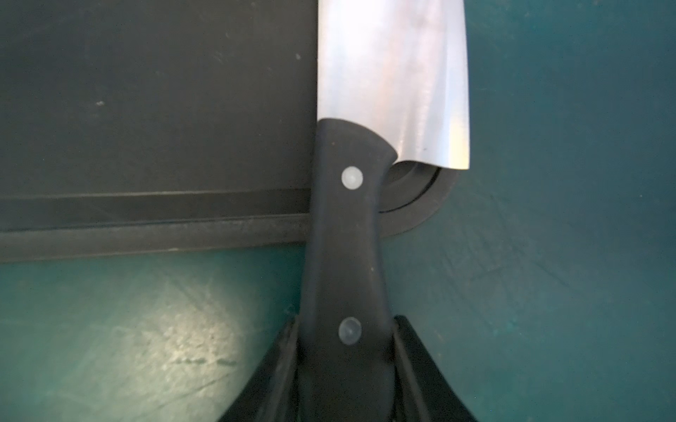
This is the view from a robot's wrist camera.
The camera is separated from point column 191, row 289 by 0.093 m.
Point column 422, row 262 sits 0.110 m from the camera.
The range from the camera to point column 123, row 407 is 0.087 m.
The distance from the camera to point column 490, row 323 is 0.115 m.
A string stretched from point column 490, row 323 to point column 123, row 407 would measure 0.157 m.
